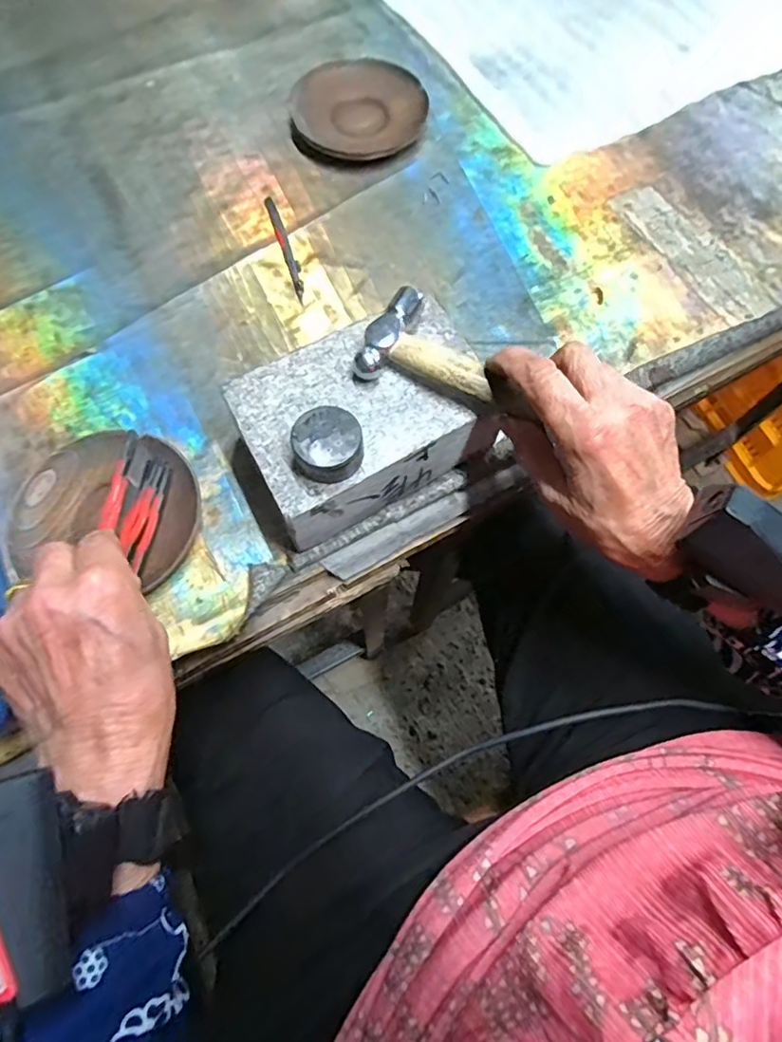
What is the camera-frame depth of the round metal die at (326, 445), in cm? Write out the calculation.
Opposite edges: (327, 405), (327, 484)
Real span parallel to the image plane ≈ 4.3 cm
Span in pixels = 484 - 405 = 79 px
Focal length ≈ 570 px
Distance = focal length * real span / span in pixels = 570 * 4.3 / 79 = 31.0 cm
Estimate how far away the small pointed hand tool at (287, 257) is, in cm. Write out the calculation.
Opposite edges: (265, 198), (302, 303)
Real span parallel to the image plane ≈ 8.7 cm
Span in pixels = sqrt((302 - 265)^2 + (303 - 198)^2) = 111 px
Distance = focal length * real span / span in pixels = 570 * 8.7 / 111 = 44.7 cm
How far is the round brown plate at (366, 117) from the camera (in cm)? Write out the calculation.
Opposite edges: (288, 110), (428, 110)
Real span parallel to the image plane ≈ 12.2 cm
Span in pixels = 428 - 288 = 140 px
Distance = focal length * real span / span in pixels = 570 * 12.2 / 140 = 49.7 cm
